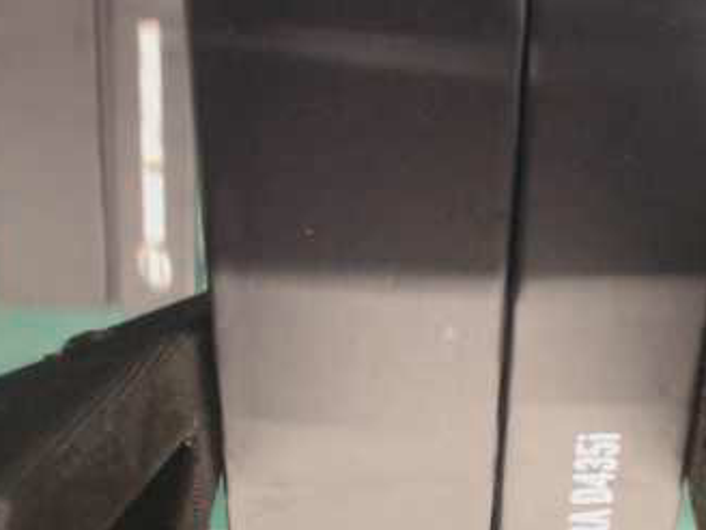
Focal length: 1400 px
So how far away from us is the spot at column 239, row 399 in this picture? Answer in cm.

14.7cm.

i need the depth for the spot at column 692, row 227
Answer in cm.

13.1cm.

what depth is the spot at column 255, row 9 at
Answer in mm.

117mm.

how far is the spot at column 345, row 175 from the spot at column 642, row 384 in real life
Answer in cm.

4.0cm.

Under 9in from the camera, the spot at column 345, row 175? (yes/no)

Yes.

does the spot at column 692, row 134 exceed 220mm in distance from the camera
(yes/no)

No.

